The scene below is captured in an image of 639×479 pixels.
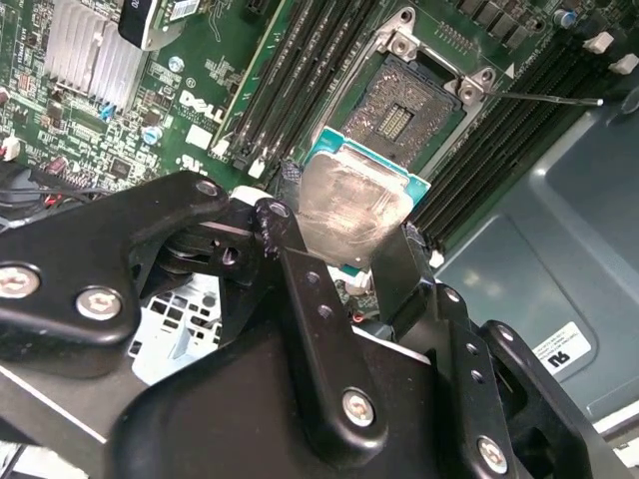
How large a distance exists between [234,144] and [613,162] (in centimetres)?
20.5

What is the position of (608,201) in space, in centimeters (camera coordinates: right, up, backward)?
(14.5, 1.8, -19.6)

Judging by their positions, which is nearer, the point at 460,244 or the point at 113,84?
the point at 113,84

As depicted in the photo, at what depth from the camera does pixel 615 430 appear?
146 mm

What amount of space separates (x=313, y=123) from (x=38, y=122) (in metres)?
0.163

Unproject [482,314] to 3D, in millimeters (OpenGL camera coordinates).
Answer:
(97, -46, -233)

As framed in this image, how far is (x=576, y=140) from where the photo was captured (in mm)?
231

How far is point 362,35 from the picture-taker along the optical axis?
205 millimetres

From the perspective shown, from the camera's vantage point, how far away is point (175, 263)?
3.90 inches

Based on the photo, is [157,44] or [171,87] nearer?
[157,44]

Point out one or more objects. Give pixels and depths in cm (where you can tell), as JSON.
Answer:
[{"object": "cpu", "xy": [348, 205], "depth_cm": 14.3}, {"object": "thin wire lever", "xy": [548, 99]}]

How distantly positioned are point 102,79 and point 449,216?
0.222 meters

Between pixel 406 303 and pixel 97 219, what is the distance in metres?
0.090

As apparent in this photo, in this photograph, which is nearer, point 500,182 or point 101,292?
point 101,292

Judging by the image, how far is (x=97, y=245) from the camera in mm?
70

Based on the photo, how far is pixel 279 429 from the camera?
0.060m

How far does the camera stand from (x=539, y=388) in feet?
0.316

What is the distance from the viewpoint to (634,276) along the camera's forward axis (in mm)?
167
